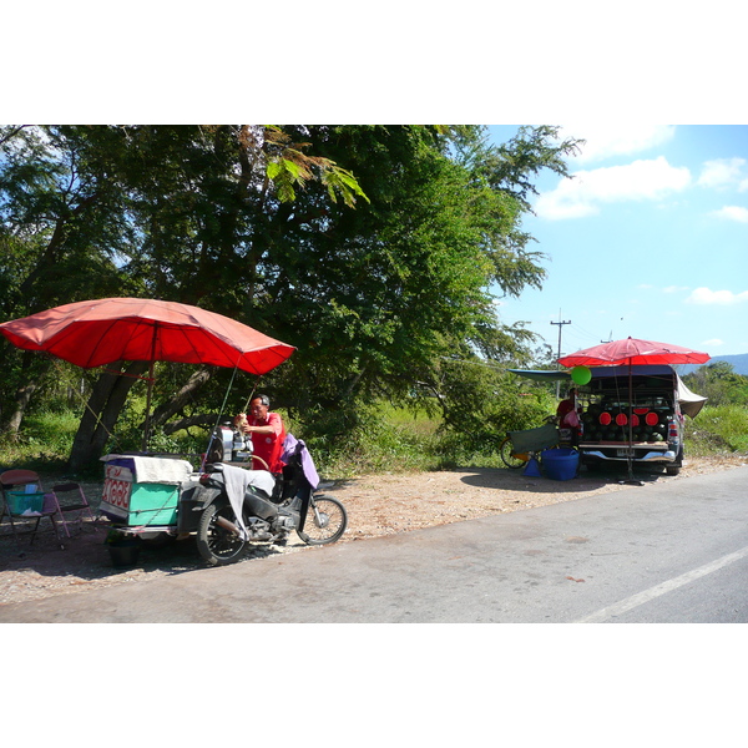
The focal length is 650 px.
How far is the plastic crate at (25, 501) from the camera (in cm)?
722.3
